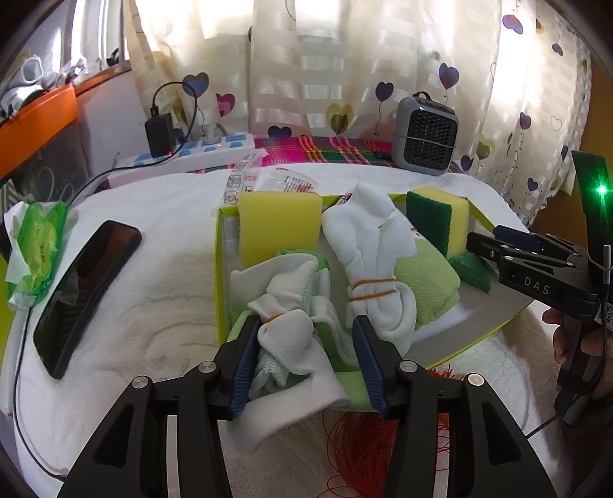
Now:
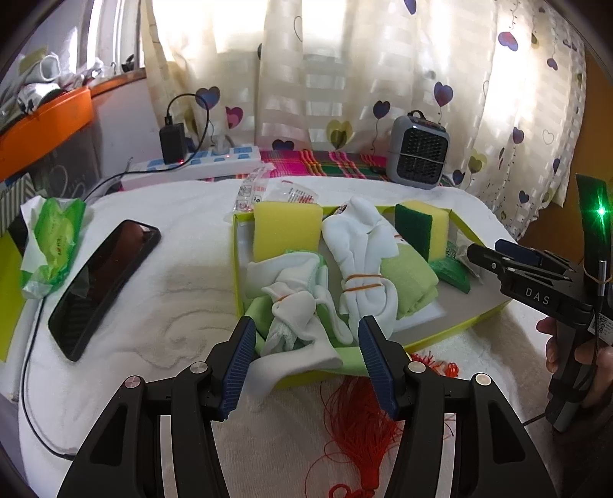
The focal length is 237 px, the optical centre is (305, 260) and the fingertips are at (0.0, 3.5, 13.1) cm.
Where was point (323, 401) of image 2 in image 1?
[326, 430]
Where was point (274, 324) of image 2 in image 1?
[261, 356]
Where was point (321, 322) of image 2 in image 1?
[321, 345]
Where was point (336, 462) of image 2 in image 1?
[341, 496]
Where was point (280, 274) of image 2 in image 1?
[270, 283]
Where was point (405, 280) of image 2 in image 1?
[424, 284]
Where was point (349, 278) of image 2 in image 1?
[358, 284]
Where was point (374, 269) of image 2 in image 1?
[388, 272]
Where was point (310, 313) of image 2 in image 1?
[306, 336]
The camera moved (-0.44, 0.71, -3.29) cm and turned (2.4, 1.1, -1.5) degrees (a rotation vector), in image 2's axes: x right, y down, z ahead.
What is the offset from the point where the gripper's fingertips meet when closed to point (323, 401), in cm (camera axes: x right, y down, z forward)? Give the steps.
Same point in image 1: (326, 430)
Lens distortion: too large to triangulate
Estimated depth ≈ 13.9 cm
Right of the camera ≈ 1.2 cm
Down from the camera ≈ 9.5 cm
From the fingertips = (right, down, depth) − fingertips = (1.2, 9.5, 13.9) − (0.0, 3.5, 13.1) = (1.2, 6.0, 0.8) cm
Between the fingers? no
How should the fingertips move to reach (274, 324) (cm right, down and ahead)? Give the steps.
Same point in image 1: (261, 356)
Lens distortion: small
Without the rotation = (261, 356) rotated by (-2.4, -1.1, 1.5) degrees = (253, 367)
Shift in y = 367 − 324 = 43 px
Pixels from centre = 367 − 260 = 107 px
Depth = (focal length × move down − pixels from centre × move ahead) / shift = (237 × 0.71 − 107 × (-3.29)) / 43 = (168.27 − (-352.03)) / 43 = 520.3 / 43 = 12.1 cm
Right of the camera = (x − centre x) × depth / focal length = (274 − 305) × 12.1 / 237 = -1.6 cm
Down from the camera = (y − centre y) × depth / focal length = (324 − 260) × 12.1 / 237 = 3.3 cm
From the fingertips = (right, down, depth) − fingertips = (-1.6, 3.3, 12.1) − (0.0, 3.5, 13.1) = (-1.6, -0.2, -1.0) cm
Between the fingers? yes
